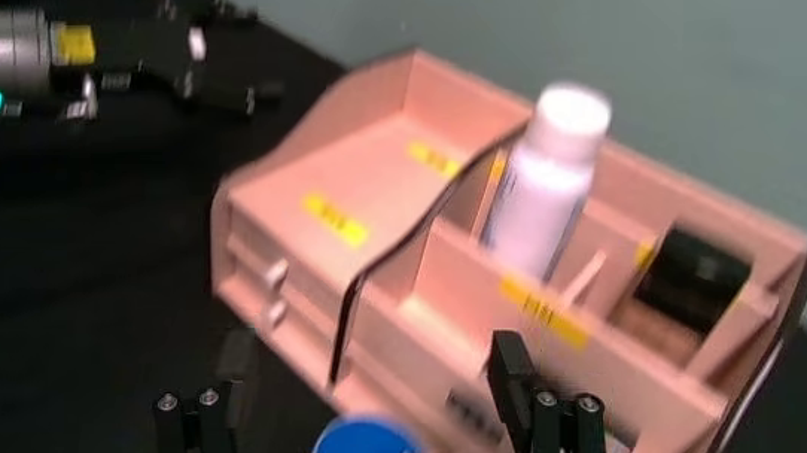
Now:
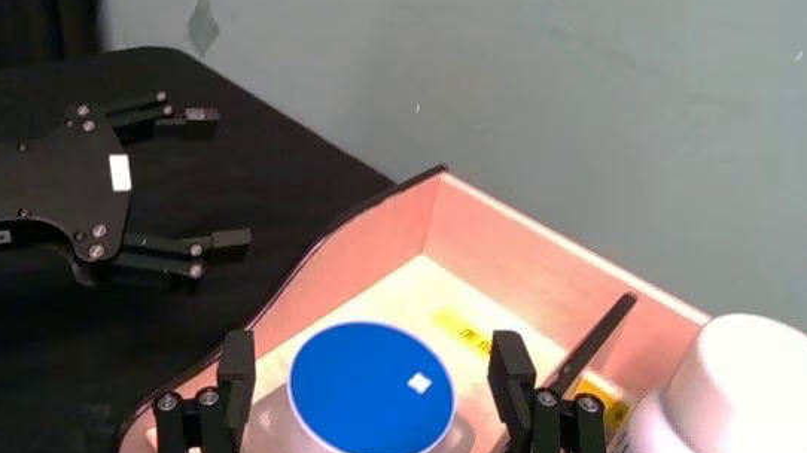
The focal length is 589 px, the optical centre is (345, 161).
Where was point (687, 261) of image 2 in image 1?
hidden
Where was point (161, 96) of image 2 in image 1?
[216, 1]
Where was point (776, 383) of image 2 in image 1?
[570, 112]
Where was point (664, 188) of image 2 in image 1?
[582, 77]
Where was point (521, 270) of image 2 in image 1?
[467, 115]
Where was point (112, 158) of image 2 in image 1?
[191, 34]
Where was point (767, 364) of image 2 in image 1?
[569, 106]
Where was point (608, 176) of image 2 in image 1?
[543, 71]
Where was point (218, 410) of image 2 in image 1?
on the gripper
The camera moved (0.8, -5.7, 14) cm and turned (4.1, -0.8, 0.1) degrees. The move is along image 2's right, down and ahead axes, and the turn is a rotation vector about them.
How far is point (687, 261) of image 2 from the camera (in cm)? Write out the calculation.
Match in image 1: hidden, so can't triangulate
Estimated depth ≈ 39.2 cm
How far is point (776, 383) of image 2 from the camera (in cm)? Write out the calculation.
Match in image 1: (570, 112)
Lens distortion: small
With the camera's turn undone = (570, 112) rotated by (-4.1, 0.8, -0.1) degrees = (579, 154)
Disparity in y = 154 - 383 = -229 px
Pixels from centre = 154 - 161 = -7 px
Depth = (focal length * move down - pixels from centre * move ahead) / disparity = (589 * (-5.7) - (-7) * 14) / (-229) = (-3357.3 - (-98)) / (-229) = -3259.3 / (-229) = 14.2 cm
